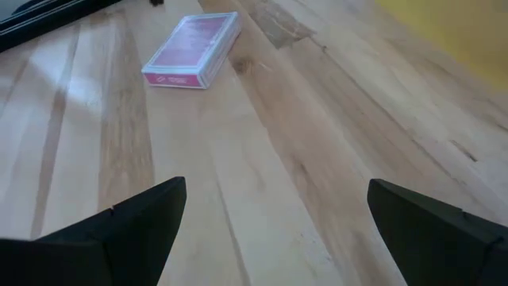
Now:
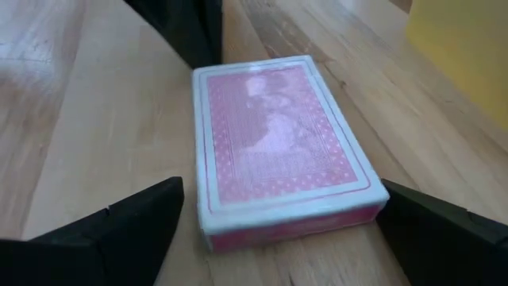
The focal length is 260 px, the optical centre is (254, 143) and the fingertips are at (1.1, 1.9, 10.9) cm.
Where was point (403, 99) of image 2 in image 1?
[368, 49]
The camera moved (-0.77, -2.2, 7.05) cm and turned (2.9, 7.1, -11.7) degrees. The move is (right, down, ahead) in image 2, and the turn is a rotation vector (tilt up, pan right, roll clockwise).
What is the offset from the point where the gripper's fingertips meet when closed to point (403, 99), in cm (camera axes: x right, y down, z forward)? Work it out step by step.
In image 1: (368, 49)
Lens distortion: small
Corrected for the turn = (368, 49) rotated by (-2.9, -7.1, 11.7) degrees = (344, 88)
Parallax in x = 344 - 403 = -59 px
Pixels from centre = 344 - 254 = 90 px
Depth = (focal length * move right - pixels from centre * move ahead) / parallax = (260 * (-0.77) - 90 * 7.05) / (-59) = (-200.2 - 634.5) / (-59) = -834.7 / (-59) = 14.1 cm
Right of the camera = (x - centre x) * depth / focal length = (403 - 254) * 14.1 / 260 = 8.1 cm
Down from the camera = (y - centre y) * depth / focal length = (99 - 143) * 14.1 / 260 = -2.4 cm
From the fingertips = (right, down, depth) - fingertips = (8.1, -2.4, 14.1) - (1.1, 1.9, 10.9) = (7.0, -4.3, 3.2) cm
Between the fingers? no
